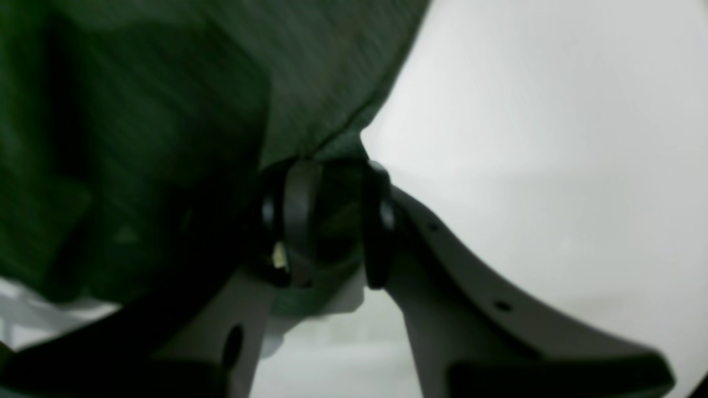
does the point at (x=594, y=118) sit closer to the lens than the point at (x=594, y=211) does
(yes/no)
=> yes
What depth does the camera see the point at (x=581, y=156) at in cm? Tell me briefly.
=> Maybe 14 centimeters.
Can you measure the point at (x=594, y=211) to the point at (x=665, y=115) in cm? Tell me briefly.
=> Approximately 5 centimeters.
